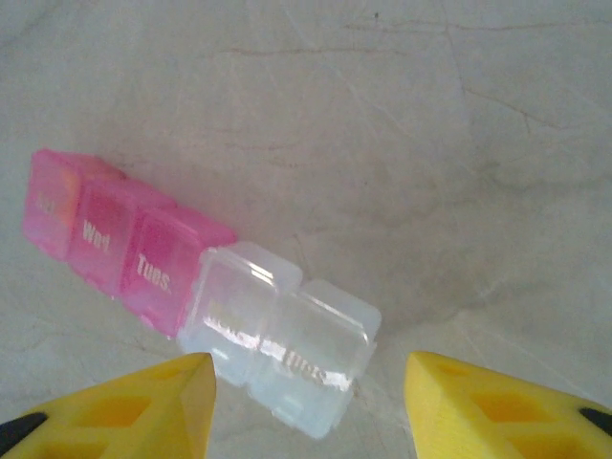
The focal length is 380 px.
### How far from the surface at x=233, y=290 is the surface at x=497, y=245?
78 millimeters

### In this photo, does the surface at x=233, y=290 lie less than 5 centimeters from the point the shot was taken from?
nope

